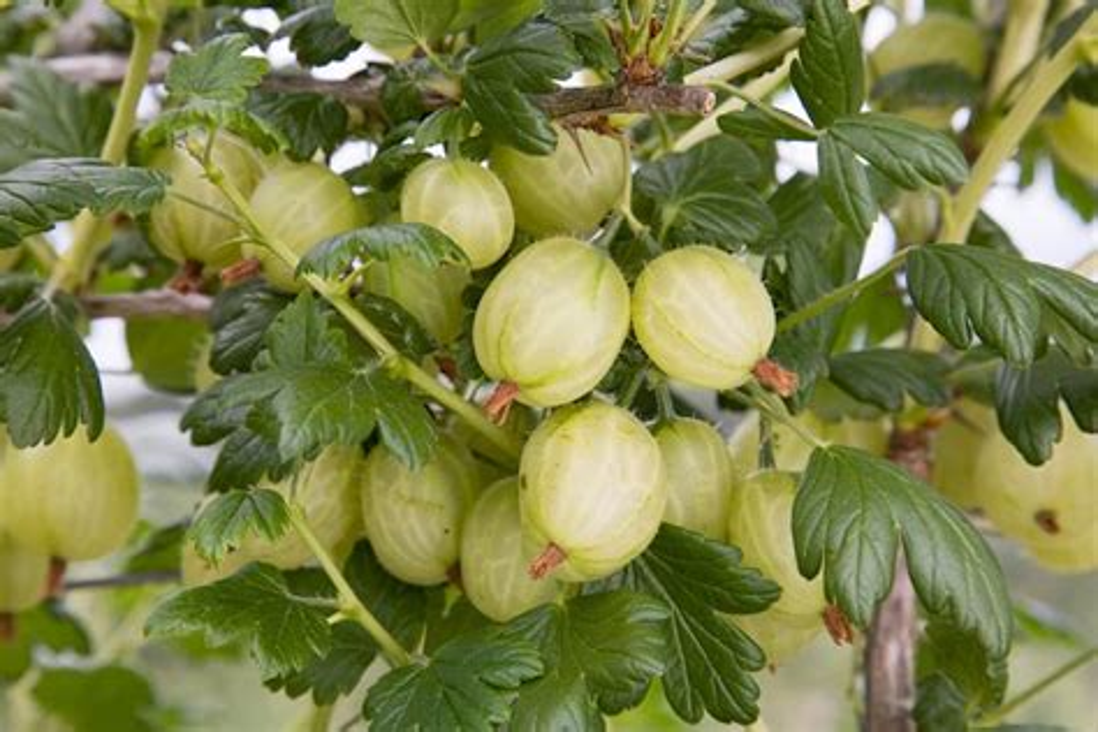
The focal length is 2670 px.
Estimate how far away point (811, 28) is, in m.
0.35
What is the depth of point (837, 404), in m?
0.43
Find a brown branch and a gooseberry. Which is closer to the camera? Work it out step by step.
Brown branch: at (149, 304), depth ≈ 46.8 cm
Gooseberry: at (591, 489), depth ≈ 34.0 cm
Compare the depths: 34.0 < 46.8
Closer: gooseberry
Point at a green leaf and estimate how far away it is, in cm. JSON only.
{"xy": [311, 397], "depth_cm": 33.7}
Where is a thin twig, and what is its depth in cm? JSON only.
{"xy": [121, 580], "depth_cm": 52.3}
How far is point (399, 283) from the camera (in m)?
0.37
